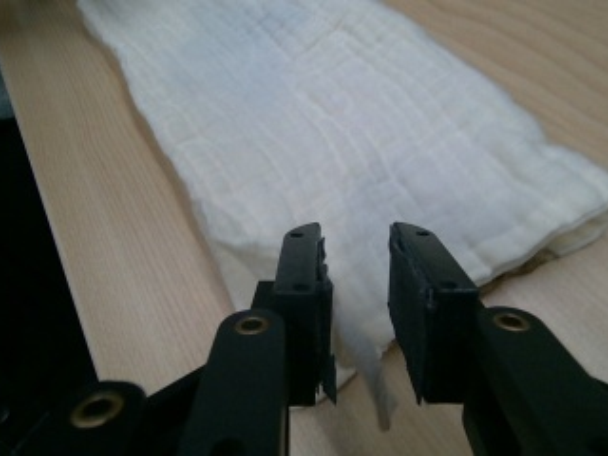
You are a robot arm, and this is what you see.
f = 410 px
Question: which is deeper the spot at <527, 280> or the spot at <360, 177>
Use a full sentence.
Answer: Checking the spot at <527, 280> against the spot at <360, 177>, the farther from the camera turns out to be the spot at <360, 177>.

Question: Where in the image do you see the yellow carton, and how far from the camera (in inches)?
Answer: I can't find the yellow carton in this picture.

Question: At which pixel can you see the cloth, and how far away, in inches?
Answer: <346, 122>, 7.4 inches

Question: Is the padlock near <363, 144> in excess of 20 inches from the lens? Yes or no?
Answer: I don't see the padlock anywhere in the frame.

